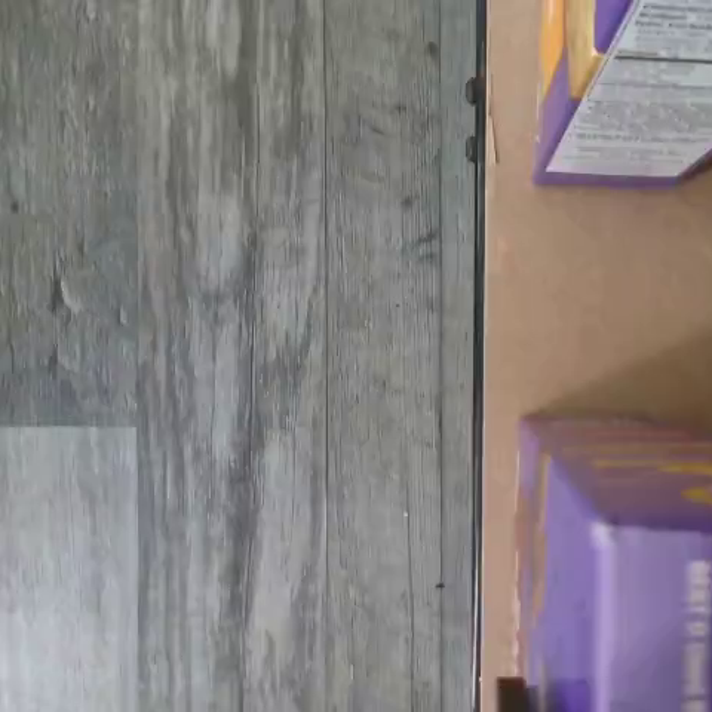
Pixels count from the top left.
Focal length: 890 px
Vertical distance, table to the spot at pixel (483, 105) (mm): 0
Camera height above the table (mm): 303
